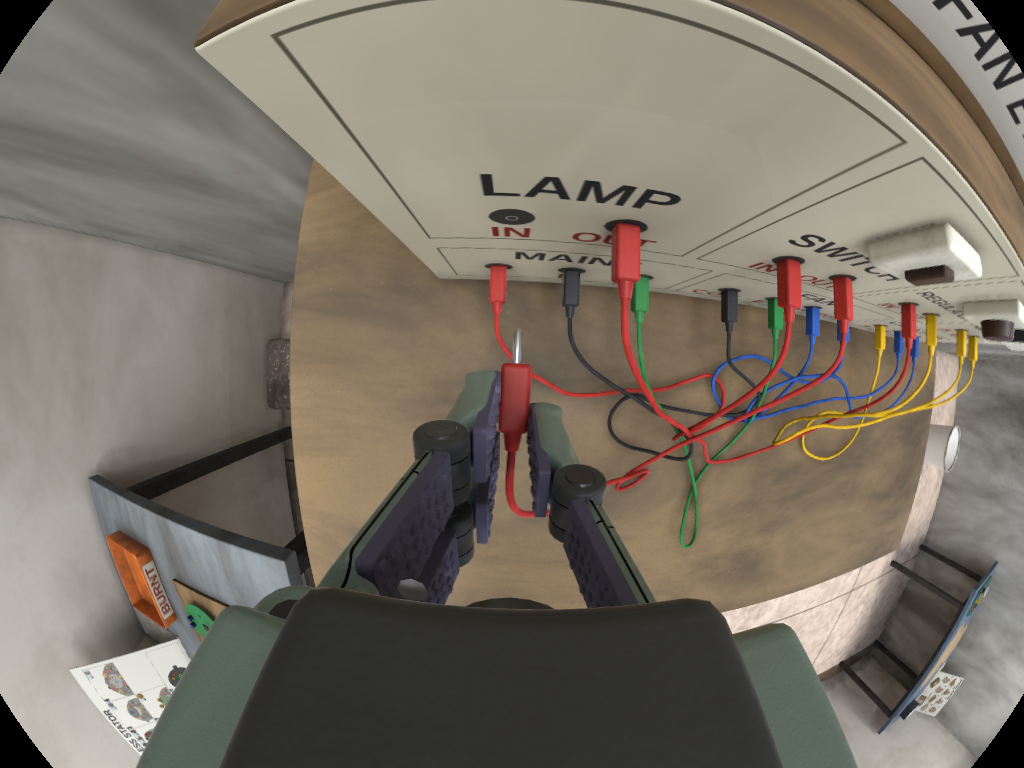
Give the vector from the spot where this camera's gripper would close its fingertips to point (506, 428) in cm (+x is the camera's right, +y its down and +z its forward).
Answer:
(-0.3, -0.4, 1.0)

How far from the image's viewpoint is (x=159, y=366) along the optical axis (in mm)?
587

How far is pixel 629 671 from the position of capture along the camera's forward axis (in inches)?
0.60

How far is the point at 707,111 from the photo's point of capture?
62mm

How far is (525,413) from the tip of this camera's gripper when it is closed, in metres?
0.01

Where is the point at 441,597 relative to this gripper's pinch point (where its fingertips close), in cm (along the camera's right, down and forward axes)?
(-1.9, 3.5, -4.8)

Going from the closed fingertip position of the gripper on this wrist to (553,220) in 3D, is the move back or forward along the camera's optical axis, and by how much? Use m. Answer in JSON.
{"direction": "forward", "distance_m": 0.027}

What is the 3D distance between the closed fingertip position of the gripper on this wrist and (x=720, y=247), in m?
0.15

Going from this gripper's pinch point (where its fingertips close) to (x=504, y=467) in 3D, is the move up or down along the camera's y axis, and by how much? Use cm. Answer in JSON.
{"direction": "down", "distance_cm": 5.7}

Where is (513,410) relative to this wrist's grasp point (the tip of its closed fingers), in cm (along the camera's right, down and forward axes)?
(0.0, -1.1, 0.9)

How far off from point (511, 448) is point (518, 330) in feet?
0.16

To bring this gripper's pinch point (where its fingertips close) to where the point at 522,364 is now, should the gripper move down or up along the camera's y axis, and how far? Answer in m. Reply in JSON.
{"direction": "up", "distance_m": 0.029}

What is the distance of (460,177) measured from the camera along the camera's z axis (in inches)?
4.55

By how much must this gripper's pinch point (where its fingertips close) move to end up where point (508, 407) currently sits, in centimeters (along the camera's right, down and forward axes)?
(-0.2, -1.3, 0.9)

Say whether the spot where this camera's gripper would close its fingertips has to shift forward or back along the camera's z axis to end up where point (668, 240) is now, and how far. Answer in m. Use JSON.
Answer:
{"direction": "forward", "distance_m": 0.036}

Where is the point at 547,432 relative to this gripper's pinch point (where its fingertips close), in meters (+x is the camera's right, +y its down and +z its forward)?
(0.011, -0.006, -0.012)

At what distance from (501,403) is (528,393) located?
0.037 feet

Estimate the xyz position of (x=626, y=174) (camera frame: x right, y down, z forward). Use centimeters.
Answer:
(3.9, -7.2, 10.5)

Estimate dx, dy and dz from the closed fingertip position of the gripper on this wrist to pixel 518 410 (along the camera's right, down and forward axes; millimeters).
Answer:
(2, -11, 9)
